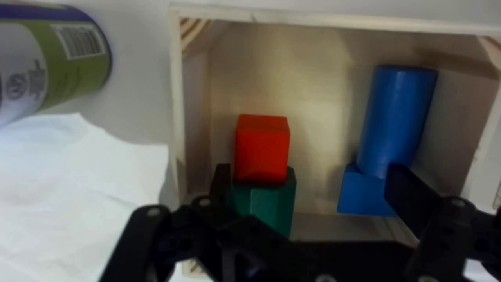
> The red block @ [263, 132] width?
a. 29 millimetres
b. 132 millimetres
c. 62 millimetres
a
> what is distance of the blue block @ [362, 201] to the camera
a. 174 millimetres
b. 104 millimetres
a
